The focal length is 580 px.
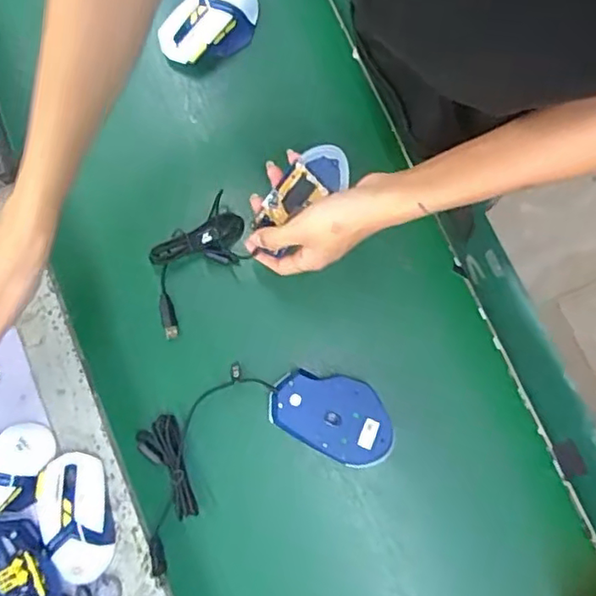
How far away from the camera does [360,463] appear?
0.553m

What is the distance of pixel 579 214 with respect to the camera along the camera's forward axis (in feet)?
4.562

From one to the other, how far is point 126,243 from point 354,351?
0.262 m

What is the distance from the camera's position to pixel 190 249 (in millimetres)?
597

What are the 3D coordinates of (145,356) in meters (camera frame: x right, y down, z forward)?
(-0.156, 0.058, 0.589)

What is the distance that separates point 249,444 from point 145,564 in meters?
0.155

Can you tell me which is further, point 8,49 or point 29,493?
point 8,49

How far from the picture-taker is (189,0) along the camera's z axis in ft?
2.016

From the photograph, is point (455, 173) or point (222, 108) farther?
point (222, 108)

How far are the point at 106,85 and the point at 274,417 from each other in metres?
0.329

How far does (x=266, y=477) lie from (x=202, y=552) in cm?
9.2

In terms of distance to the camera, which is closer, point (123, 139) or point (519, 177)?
point (519, 177)

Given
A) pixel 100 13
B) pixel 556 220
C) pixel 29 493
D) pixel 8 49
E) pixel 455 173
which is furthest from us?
pixel 556 220

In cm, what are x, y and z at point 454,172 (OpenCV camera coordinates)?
(11.8, -9.6, 44.2)

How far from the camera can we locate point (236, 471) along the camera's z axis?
1.912ft

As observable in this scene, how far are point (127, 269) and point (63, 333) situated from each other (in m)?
0.098

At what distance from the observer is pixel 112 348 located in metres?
0.580

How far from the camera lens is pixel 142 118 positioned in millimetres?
615

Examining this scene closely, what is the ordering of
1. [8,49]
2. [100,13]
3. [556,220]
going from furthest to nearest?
[556,220], [8,49], [100,13]

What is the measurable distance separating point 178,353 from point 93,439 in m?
0.121

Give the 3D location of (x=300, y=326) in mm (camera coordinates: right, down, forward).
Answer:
(2, 28, 607)

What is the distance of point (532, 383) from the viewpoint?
614mm

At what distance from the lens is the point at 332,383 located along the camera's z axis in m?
0.571
